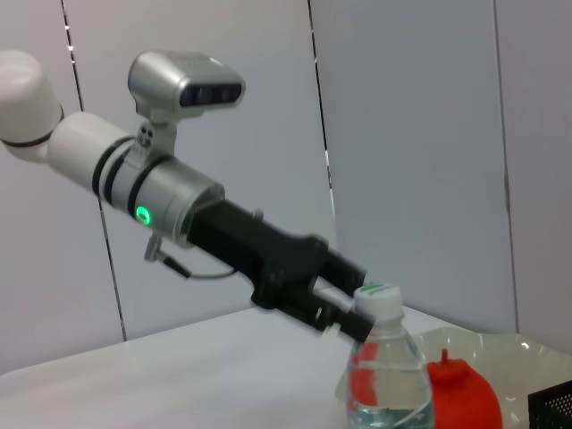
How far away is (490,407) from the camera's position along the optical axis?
1.527ft

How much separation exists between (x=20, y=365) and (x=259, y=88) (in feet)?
1.900

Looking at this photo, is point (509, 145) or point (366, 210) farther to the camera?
point (366, 210)

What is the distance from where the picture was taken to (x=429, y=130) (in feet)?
2.454

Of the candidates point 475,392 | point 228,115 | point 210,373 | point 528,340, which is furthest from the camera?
point 228,115

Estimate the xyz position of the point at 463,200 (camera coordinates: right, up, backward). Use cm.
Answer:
(22.6, 2.0, -71.7)

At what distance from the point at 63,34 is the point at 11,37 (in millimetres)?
69

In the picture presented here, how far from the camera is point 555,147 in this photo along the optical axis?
582 millimetres

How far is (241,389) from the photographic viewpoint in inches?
25.47

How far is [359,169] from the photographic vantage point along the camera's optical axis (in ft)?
3.003

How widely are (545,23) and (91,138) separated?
0.462 metres

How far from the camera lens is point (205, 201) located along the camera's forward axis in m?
0.400

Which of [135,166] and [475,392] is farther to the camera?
[475,392]

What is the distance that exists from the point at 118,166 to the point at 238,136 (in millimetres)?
530

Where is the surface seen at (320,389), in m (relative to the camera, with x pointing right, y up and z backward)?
(0.032, -0.198, -0.622)

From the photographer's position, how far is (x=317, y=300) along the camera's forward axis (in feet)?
1.196

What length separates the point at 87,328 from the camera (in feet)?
2.813

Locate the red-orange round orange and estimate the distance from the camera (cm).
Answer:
(462, 399), 46.5 cm
